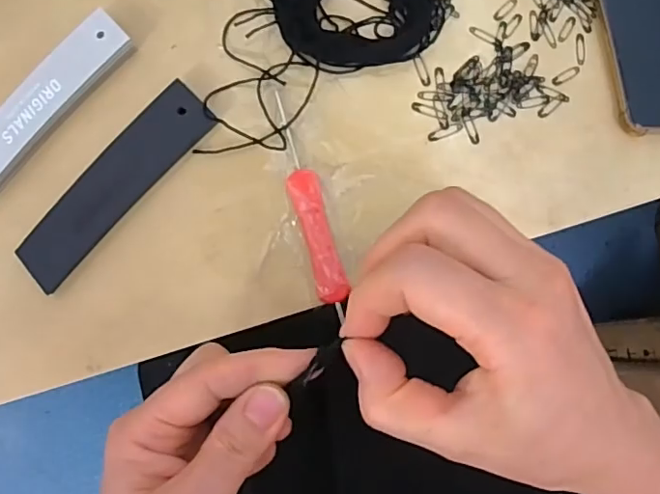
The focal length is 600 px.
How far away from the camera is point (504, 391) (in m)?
0.181

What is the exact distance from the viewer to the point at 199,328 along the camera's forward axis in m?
0.292

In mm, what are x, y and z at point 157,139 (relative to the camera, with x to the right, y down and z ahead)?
(-88, -55, 292)

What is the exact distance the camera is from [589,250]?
1.050 m

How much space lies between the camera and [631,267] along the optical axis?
102.1 cm

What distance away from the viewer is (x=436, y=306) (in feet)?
0.600

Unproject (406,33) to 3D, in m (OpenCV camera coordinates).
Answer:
(0.039, -0.112, 0.293)

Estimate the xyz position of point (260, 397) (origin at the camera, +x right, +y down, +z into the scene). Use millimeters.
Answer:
(-27, 57, 220)

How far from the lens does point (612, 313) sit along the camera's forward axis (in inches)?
39.60

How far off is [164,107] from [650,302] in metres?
0.999

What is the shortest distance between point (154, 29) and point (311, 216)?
140 millimetres

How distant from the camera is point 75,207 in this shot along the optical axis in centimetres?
29.0

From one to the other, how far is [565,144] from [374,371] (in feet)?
0.557

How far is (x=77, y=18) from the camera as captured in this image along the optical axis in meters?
0.308

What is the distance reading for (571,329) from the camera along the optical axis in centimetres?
18.0
